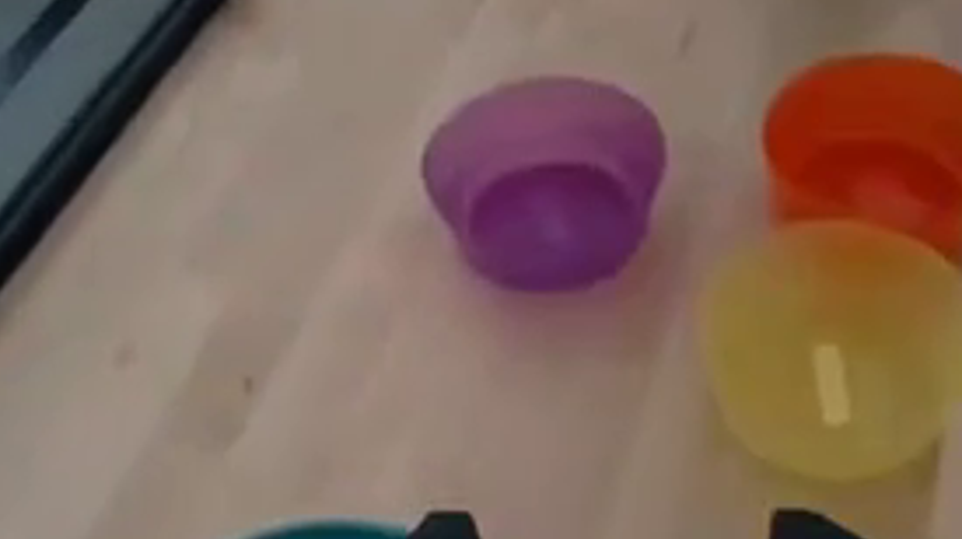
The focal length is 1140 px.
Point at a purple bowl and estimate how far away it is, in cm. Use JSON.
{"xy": [543, 155], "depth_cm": 58.0}
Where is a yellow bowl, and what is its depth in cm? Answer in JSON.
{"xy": [848, 348], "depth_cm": 50.9}
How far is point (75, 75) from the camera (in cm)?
193.4
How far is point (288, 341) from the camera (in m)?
0.553
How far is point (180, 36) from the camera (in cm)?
70.2
